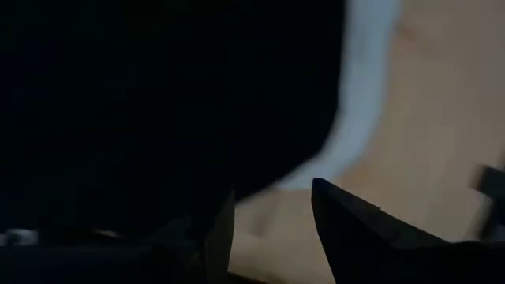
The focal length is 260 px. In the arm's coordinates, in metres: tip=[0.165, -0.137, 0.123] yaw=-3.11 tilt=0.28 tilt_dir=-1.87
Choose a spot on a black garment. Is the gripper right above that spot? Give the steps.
Black garment: pixel (189, 181)
Where the gripper would land: (253, 154)
Gap right in the picture ≈ -0.058 m
Gap up in the picture ≈ -0.023 m
Picture right, in the arm's axes = (cos(yaw), sin(yaw)) = (cos(-3.11), sin(-3.11)) = (-1.000, -0.032)
Picture up, in the arm's axes = (-sin(yaw), cos(yaw)) = (0.032, -1.000)
Move = gap right × picture right + gap up × picture up = -0.058 × (-1.000, -0.032) + (-0.023) × (0.032, -1.000) = (0.057, 0.025) m
New position = tip + move = (0.165, -0.137) + (0.057, 0.025) = (0.222, -0.112) m
Length of the move = √(0.057² + 0.025²) = 0.062 m
Lined up (within 0.02 m)? 0.062 ≥ 0.02, so no
